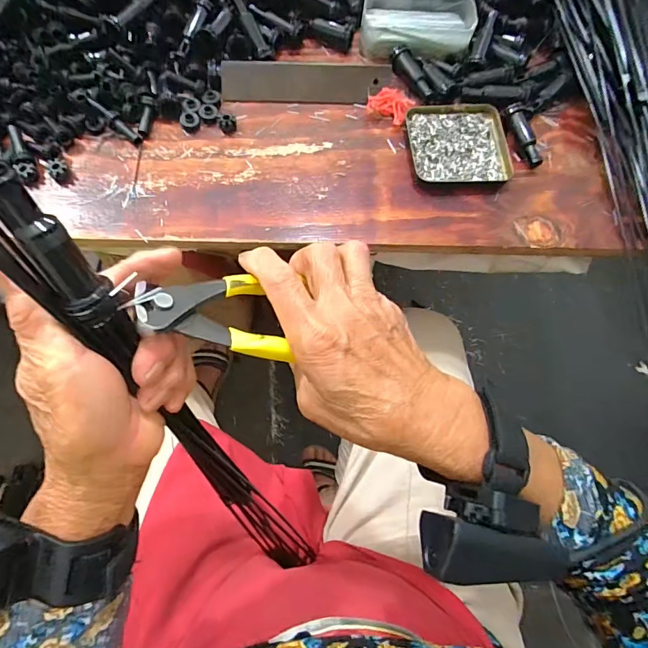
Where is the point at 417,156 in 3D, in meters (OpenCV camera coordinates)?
(0.093, -0.168, 0.417)

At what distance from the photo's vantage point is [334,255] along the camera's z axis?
25.1 cm

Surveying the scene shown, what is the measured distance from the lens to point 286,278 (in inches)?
9.13

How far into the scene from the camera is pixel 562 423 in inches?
45.84

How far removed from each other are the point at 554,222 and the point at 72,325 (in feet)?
1.353

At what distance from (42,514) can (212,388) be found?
807 mm

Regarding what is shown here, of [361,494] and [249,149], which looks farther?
[361,494]

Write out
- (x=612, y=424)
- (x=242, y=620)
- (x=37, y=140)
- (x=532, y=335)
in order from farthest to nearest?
(x=532, y=335) > (x=612, y=424) > (x=37, y=140) > (x=242, y=620)

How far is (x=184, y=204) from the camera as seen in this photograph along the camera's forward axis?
15.47 inches

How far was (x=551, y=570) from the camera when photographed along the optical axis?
20.9 centimetres

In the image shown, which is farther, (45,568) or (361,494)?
(361,494)

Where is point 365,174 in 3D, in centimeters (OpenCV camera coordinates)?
(4.1, -14.8, 41.2)

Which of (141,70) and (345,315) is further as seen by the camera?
(141,70)

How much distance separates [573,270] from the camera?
437mm

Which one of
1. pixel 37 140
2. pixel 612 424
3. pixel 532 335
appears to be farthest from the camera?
pixel 532 335

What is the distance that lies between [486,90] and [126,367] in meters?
0.444

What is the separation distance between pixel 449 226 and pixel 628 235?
166 mm

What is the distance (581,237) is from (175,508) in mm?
494

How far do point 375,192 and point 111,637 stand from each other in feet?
1.282

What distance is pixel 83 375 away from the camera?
19.4 centimetres

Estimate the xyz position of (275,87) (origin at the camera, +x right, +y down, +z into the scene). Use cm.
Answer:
(-5.2, -25.4, 44.1)

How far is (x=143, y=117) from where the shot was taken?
1.349 feet

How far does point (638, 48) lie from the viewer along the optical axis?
1.353 ft
